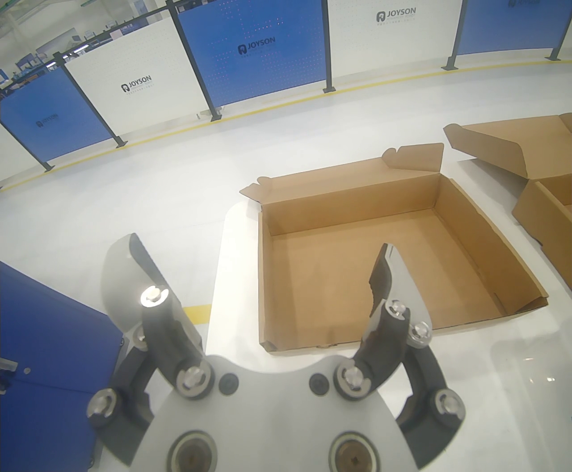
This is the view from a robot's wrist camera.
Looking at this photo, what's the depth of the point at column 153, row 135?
about 3.01 m
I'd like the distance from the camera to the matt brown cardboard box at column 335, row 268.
about 0.34 m
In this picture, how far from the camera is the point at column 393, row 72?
about 2.56 m
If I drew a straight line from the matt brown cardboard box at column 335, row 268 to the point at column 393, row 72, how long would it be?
about 3.34 m
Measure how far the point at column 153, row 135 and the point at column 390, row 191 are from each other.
about 3.58 m
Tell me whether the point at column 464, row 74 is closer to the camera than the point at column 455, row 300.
no
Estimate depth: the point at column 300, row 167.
about 1.80 m
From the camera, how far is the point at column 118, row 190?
about 2.24 m
